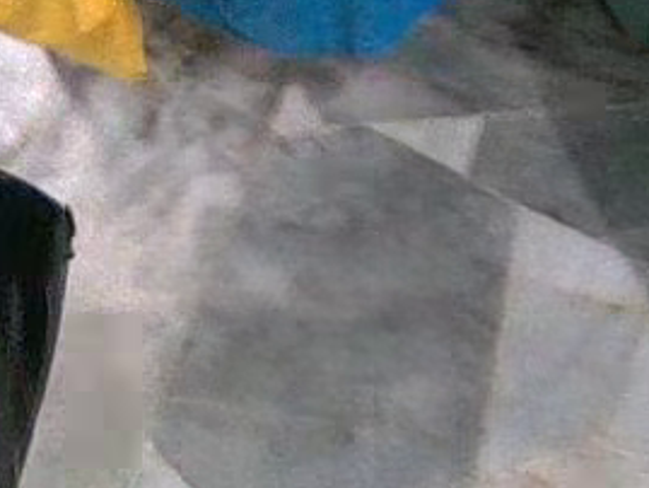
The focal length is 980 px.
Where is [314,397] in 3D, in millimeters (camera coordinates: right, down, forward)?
(-9, 139, 890)

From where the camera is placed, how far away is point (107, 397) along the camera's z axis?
91.7 centimetres

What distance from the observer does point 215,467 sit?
859 millimetres

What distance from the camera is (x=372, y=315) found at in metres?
0.940

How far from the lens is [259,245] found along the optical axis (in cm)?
101.7

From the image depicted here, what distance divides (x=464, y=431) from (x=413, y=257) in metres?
0.198

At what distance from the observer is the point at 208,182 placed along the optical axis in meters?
1.091

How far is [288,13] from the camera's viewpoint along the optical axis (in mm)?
888

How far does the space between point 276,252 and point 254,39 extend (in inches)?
8.62

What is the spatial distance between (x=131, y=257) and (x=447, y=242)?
0.332 metres

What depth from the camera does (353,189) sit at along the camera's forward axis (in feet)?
3.458

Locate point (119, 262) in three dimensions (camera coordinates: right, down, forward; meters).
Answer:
(-0.218, 0.020, 1.026)

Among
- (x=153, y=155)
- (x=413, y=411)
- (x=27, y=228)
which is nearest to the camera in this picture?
(x=27, y=228)

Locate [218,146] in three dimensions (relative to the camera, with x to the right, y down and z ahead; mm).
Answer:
(-125, -113, 1130)

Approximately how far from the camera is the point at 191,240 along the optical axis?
1.034 m

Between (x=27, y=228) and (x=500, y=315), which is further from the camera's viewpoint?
(x=500, y=315)

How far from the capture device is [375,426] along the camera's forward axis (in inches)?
34.11

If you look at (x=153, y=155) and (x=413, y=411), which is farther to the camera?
(x=153, y=155)

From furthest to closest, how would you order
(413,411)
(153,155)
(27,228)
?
1. (153,155)
2. (413,411)
3. (27,228)

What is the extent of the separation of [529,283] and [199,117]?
0.459 m

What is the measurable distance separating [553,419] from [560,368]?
0.052 meters

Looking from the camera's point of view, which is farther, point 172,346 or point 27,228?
point 172,346

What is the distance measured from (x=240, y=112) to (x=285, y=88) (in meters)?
0.066
